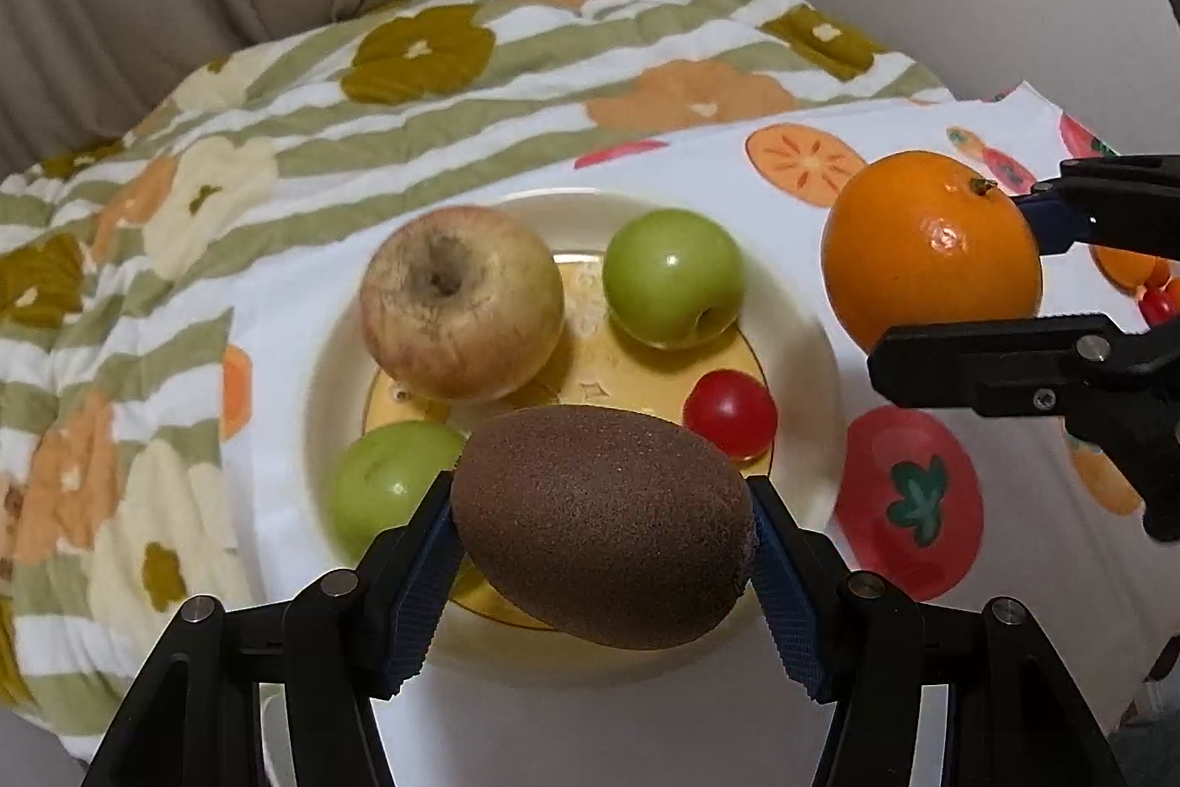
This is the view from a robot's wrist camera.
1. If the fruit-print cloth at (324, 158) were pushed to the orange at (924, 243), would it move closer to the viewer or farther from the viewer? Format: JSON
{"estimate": "closer"}
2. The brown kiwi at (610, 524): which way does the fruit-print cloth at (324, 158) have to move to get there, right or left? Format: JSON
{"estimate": "right"}
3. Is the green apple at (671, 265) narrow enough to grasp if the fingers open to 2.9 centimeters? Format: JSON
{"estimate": false}
